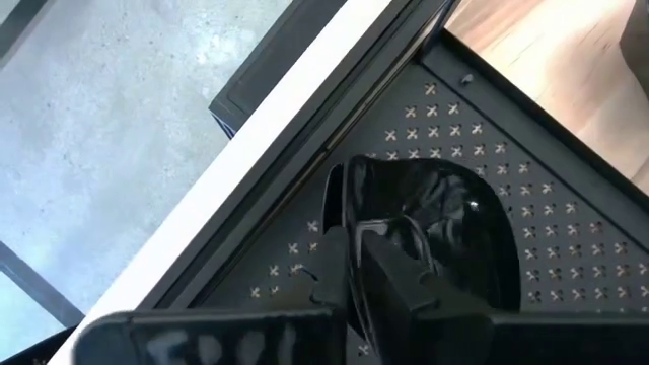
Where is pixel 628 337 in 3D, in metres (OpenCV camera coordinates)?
(0.034, 0.017, 0.037)

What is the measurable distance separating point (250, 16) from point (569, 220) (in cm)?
108.8

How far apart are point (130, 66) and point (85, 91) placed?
17.4 centimetres

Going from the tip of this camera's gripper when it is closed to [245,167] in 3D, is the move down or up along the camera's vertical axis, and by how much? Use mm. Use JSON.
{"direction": "up", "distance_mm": 28}

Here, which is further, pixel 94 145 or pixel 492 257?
pixel 94 145

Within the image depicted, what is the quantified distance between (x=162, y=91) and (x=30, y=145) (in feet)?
1.608

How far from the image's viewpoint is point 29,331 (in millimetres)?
1087

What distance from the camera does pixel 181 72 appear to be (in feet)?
3.431

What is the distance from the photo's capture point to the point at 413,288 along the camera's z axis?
0.067 metres

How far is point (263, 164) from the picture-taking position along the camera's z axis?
16.1 centimetres

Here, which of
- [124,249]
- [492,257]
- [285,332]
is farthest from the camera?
[124,249]

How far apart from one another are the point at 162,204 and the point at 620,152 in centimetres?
111.7

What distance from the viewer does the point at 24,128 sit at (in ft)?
3.558

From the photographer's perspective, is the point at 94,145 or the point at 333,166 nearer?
the point at 333,166

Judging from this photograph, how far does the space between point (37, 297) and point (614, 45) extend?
59.54 inches

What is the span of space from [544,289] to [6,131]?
1.519 metres

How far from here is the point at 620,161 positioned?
0.556 feet

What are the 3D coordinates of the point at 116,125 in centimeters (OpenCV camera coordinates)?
(-68.9, -19.7, 106.1)

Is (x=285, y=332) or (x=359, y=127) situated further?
(x=359, y=127)

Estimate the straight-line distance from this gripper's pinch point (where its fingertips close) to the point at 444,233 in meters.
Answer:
0.042

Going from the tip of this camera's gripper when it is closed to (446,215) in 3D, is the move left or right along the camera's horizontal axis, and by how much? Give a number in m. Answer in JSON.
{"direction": "right", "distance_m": 0.038}

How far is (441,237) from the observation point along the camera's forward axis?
0.130 meters

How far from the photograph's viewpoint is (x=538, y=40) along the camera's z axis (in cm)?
17.1

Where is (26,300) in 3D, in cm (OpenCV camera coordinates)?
(-100.4, 38.5, 108.7)

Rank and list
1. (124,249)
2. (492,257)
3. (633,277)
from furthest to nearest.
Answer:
1. (124,249)
2. (633,277)
3. (492,257)

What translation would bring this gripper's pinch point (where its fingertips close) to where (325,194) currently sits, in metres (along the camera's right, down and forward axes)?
(-0.011, -0.015, 0.060)

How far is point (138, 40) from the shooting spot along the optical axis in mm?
1057
